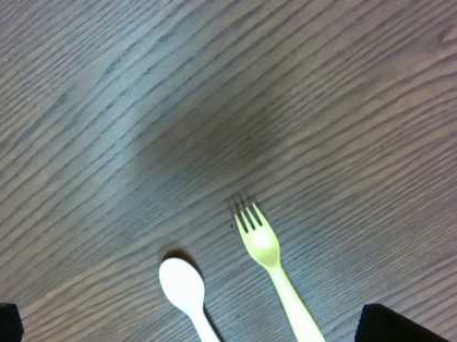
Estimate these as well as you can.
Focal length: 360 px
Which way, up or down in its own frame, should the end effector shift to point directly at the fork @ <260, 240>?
down
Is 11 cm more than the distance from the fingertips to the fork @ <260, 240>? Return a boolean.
false
